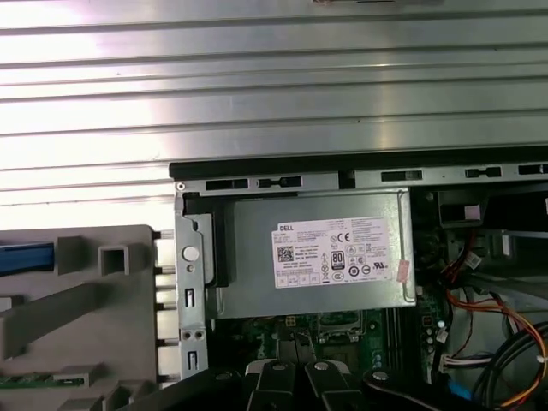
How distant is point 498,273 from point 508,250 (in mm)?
52

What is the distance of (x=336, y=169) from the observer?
21.3 cm

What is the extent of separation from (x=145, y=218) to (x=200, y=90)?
157 mm

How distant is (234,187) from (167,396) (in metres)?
0.135

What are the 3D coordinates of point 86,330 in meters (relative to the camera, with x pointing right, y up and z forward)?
(-0.203, -0.132, 0.363)

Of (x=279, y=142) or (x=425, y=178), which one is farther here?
(x=279, y=142)

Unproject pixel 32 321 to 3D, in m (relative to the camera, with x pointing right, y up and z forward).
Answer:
(-0.187, -0.087, 0.258)

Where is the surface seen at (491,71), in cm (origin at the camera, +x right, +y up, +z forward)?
(25.3, 16.0, 38.9)

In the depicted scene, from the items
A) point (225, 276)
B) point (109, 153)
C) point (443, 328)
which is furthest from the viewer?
point (109, 153)

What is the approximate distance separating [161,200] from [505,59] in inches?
16.87

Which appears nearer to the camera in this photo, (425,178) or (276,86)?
(425,178)

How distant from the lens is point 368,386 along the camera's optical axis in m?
0.104

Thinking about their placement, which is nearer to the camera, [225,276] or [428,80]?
[225,276]

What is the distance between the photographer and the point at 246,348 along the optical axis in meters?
0.355

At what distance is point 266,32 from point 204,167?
250 mm

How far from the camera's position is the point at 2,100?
37.5 centimetres

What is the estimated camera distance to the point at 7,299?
1.159ft

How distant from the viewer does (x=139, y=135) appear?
378 millimetres

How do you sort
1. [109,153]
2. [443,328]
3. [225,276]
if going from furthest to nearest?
1. [109,153]
2. [443,328]
3. [225,276]

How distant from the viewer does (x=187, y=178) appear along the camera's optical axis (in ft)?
0.686

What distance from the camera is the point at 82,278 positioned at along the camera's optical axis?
36.5 cm

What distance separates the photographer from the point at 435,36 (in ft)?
1.276

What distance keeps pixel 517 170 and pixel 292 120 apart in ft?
0.747
